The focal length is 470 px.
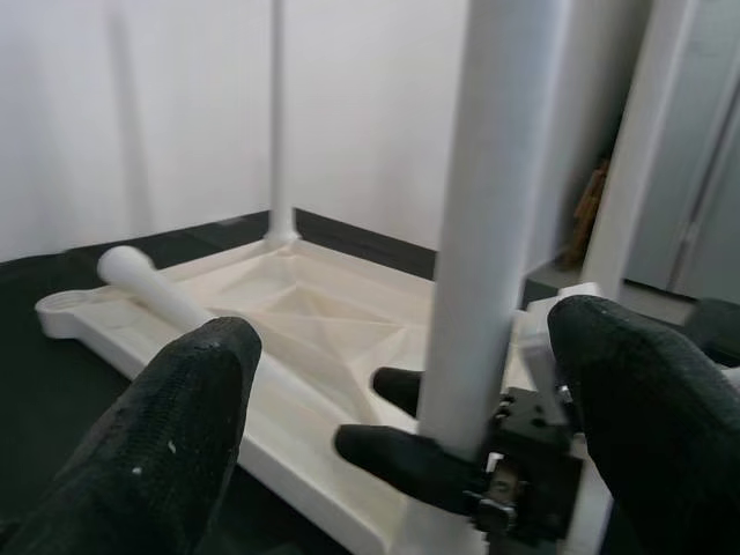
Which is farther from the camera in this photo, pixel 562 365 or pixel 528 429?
pixel 528 429

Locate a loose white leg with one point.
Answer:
(163,295)

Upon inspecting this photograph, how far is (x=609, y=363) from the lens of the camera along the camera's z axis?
0.251 ft

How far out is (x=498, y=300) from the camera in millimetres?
194

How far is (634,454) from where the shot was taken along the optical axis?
0.231 ft

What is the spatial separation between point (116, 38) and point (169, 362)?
725 mm

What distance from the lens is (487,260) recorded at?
0.619 feet

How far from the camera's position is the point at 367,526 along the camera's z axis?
0.267 metres

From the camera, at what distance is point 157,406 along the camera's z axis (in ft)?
0.214

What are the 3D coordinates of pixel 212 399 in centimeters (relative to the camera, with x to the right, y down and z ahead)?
(-2.6, 1.9, 7.5)

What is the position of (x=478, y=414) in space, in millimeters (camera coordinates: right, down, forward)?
(46, 61, 208)

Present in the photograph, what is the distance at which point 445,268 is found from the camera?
0.200m

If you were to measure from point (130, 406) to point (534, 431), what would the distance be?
177mm

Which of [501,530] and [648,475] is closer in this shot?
[648,475]

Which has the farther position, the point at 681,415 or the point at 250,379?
the point at 250,379

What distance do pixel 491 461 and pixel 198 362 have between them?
17.3cm

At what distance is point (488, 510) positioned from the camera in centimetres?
18.6

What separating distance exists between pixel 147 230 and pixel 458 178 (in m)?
0.703
